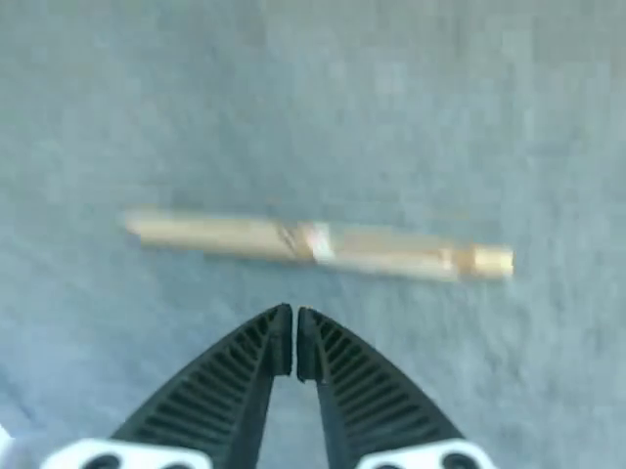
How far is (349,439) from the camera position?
0.269ft

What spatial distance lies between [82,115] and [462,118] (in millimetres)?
160

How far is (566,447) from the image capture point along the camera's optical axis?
12.7cm

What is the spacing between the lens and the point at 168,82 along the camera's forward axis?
0.188m

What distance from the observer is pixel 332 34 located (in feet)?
0.580

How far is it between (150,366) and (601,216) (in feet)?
0.525

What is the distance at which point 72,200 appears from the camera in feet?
0.602

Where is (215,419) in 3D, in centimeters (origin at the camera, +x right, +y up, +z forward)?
(-2.1, -3.5, 8.5)

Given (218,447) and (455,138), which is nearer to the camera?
(218,447)

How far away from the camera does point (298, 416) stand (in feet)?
0.493

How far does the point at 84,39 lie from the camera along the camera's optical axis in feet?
0.668

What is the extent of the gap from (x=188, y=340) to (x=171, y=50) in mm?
124

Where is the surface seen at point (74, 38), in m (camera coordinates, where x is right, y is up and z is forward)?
(-0.116, 0.091, 0.205)

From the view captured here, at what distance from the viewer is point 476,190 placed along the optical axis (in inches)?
5.89

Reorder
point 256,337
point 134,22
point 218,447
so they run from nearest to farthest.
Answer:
point 218,447, point 256,337, point 134,22

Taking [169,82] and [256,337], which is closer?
[256,337]

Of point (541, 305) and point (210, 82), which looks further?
point (210, 82)

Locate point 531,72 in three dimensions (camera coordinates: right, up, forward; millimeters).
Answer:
(73, 57, 156)

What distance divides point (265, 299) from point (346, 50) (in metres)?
0.102

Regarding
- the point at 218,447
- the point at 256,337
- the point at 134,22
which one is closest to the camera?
the point at 218,447

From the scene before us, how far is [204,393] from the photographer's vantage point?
92 millimetres

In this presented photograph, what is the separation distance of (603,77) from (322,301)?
12.2 centimetres
